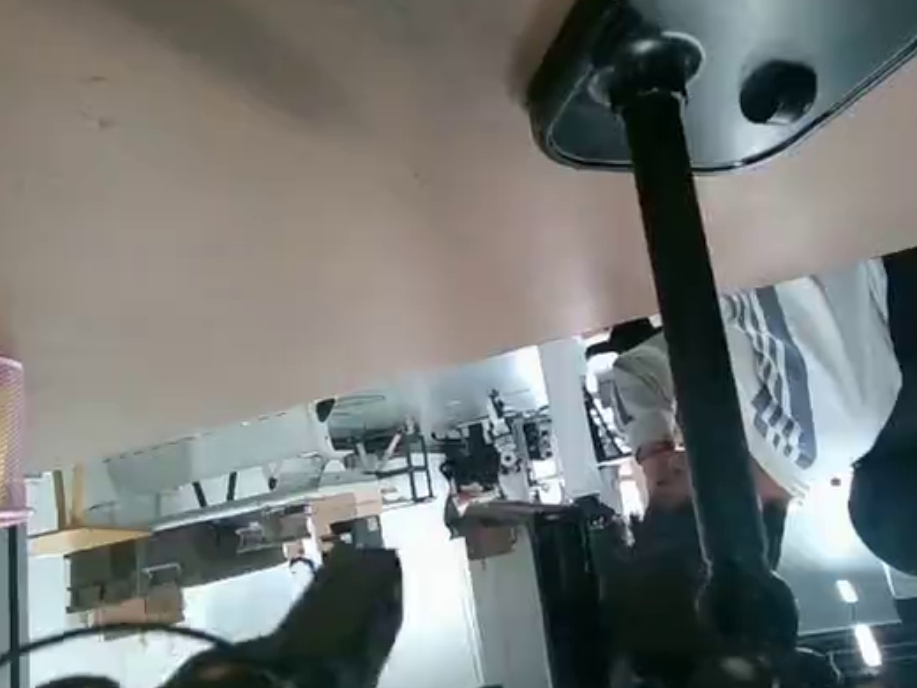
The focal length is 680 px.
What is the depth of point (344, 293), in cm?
41.9
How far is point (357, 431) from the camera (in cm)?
483.3
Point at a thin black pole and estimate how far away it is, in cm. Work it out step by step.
Position in the image: (729, 521)
Opposite edges: (645, 92), (737, 567)
Apparent size = √((737 - 645)² + (567 - 92)²) = 484 px
True size ≈ 14.9 cm
Distance = focal length · true size / apparent size = 680 · 14.9 / 484 = 20.9 cm
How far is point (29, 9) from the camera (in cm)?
17.2
